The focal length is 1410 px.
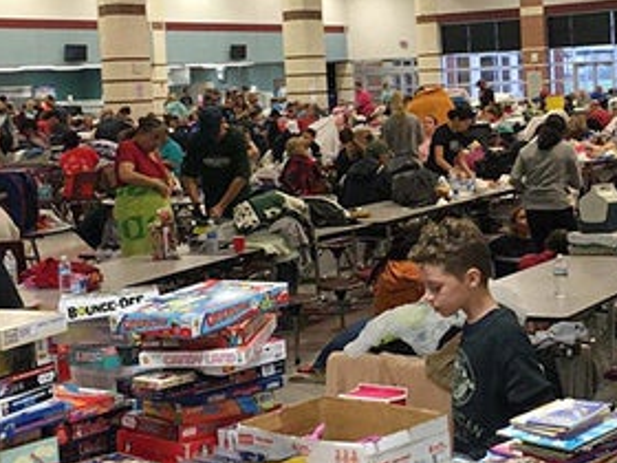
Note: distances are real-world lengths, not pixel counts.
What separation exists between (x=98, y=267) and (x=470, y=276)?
197 inches

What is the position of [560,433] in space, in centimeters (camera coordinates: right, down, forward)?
(60, 48, 333)

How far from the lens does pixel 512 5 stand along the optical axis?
32.5m

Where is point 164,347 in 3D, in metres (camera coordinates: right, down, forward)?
(-0.43, 0.35, 4.30)

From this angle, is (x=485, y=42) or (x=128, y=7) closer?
(x=128, y=7)

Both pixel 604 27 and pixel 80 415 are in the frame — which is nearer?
pixel 80 415

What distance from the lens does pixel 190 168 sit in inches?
528

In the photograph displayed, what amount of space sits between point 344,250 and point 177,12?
1774 centimetres

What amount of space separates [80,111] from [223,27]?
4280mm

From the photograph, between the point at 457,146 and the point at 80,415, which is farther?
the point at 457,146

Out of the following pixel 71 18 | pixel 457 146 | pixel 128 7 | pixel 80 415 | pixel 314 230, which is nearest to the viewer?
pixel 80 415

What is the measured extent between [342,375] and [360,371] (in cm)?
9

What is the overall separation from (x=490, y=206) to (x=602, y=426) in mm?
11340

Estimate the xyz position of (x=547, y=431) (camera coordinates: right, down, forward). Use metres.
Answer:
(0.57, 0.48, 3.36)

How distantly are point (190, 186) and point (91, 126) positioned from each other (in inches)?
439

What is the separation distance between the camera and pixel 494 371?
4.18m

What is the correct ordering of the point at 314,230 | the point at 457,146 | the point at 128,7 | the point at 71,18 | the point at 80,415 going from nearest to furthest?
the point at 80,415
the point at 314,230
the point at 457,146
the point at 128,7
the point at 71,18

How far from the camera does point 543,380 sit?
4.15 m

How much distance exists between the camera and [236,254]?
9977 millimetres

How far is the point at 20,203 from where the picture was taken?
13.6 meters

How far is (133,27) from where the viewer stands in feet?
71.8

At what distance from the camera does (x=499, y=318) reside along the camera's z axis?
4.24 metres

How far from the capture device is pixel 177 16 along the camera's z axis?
30188 millimetres
